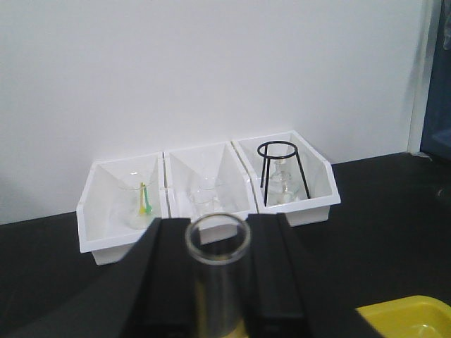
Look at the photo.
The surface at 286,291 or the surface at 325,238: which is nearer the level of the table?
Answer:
The one that's lower is the surface at 325,238.
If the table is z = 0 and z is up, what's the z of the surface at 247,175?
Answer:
Measured up from the table, the surface at 247,175 is at 11.2 cm.
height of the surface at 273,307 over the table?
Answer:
Relative to the table, the height of the surface at 273,307 is 37.4 cm.
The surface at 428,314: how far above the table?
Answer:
Measured up from the table, the surface at 428,314 is at 2.1 cm.
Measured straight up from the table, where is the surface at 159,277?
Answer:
Measured up from the table, the surface at 159,277 is at 37.3 cm.
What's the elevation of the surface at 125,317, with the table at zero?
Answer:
The surface at 125,317 is 38.2 cm above the table.
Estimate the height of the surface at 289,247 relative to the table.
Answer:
Measured up from the table, the surface at 289,247 is at 37.0 cm.
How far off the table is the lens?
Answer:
The lens's height over the table is 43.7 cm.
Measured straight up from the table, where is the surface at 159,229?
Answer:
The surface at 159,229 is 37.3 cm above the table.
